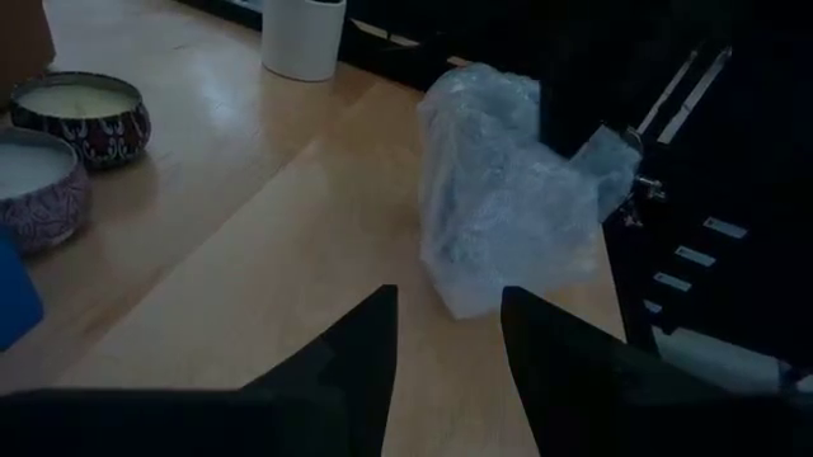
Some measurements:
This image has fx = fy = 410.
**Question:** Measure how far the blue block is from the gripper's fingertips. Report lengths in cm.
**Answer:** 16.4

